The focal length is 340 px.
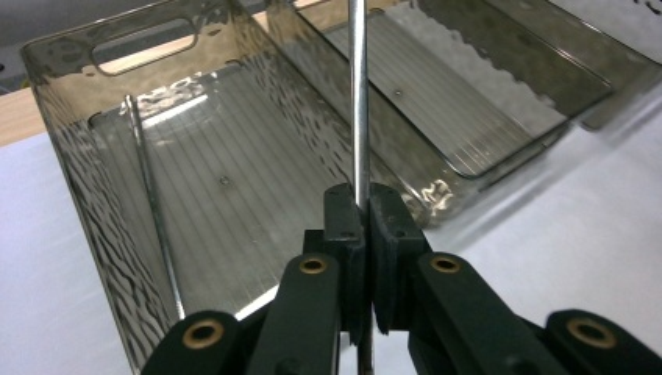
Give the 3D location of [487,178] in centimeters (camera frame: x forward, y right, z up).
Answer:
(21.3, 9.9, 0.6)

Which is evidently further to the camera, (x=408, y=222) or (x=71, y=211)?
(x=71, y=211)

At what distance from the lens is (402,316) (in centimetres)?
7.9

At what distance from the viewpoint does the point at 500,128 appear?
1.027 ft

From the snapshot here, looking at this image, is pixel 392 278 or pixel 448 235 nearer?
pixel 392 278

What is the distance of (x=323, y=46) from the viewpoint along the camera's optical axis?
260mm

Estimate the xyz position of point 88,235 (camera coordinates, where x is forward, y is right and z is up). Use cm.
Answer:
(16.4, -11.9, -2.3)

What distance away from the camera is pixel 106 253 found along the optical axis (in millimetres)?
170

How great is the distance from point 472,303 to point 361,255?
27 mm

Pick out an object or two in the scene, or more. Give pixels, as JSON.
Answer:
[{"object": "rod", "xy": [358, 100]}]

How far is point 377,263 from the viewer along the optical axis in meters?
0.08

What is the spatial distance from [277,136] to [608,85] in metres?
0.25

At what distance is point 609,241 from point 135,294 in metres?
0.33

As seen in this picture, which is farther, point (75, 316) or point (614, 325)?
point (75, 316)

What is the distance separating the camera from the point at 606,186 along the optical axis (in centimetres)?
28.8

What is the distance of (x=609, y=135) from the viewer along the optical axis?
31.9 centimetres

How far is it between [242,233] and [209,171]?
0.06 metres

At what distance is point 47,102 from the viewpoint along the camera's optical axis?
218mm
